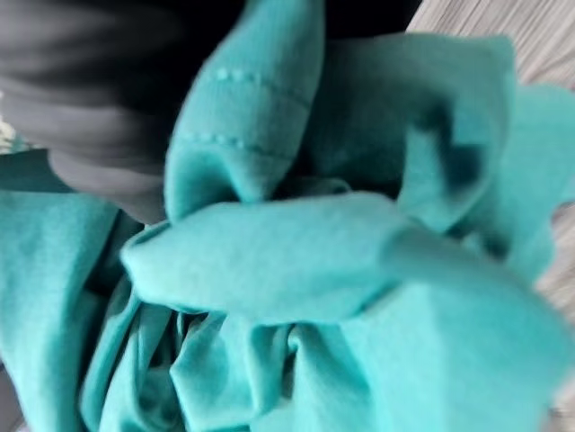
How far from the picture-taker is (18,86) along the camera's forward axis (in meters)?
0.067

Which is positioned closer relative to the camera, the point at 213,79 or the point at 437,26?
the point at 213,79

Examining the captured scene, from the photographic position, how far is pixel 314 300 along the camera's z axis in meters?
0.062

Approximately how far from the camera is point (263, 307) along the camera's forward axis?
0.210ft

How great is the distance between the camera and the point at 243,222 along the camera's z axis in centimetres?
6.5

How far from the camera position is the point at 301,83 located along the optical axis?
0.201ft

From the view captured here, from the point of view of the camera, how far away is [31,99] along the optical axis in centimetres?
7.3

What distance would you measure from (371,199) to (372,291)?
0.020 m

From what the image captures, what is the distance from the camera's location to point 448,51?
0.071m

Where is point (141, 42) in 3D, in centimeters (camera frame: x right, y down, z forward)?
(-2.9, -4.1, 6.2)

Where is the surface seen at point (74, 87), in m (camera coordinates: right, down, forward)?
(-0.048, -0.034, 0.067)

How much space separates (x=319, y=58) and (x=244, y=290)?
0.056 meters

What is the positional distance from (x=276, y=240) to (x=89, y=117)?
61 millimetres

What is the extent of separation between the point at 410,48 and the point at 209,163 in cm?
5.8

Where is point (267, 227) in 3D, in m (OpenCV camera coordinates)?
(-0.001, -0.001, 0.063)

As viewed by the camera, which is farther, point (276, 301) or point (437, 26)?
point (437, 26)

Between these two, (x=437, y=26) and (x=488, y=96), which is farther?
(x=437, y=26)

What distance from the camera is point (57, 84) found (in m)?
0.066

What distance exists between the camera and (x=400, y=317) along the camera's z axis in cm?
6.1

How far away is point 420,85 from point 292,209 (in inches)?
1.81

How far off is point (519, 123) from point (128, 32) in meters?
0.106
